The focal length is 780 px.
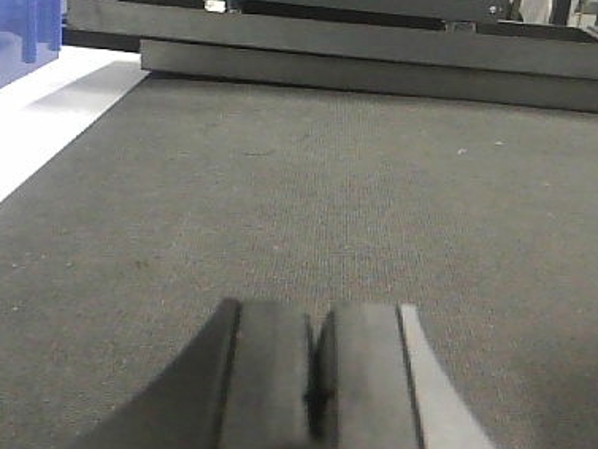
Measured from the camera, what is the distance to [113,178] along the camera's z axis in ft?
2.113

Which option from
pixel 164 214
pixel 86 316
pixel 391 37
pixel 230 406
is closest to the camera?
pixel 230 406

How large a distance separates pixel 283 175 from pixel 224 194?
0.070 meters

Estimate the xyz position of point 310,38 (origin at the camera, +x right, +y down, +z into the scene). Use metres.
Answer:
(0.014, -0.224, 0.931)

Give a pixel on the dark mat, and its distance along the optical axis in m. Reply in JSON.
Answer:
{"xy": [365, 194], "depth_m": 0.636}

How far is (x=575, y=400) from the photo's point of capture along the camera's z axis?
15.15 inches

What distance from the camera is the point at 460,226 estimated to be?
1.924ft

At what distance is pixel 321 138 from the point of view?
2.578 ft

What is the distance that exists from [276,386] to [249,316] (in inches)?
0.66

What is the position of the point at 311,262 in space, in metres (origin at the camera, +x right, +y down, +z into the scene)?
(0.008, 0.025, 0.506)

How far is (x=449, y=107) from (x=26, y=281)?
0.633 meters

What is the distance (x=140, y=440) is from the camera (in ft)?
0.262

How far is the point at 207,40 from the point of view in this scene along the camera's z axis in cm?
93.6

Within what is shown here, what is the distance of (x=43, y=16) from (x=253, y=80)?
26.2cm

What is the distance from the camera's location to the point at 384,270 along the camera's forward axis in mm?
504

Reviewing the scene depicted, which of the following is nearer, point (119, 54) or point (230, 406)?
point (230, 406)

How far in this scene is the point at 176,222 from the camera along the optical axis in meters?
0.554

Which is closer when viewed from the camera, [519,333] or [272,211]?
[519,333]
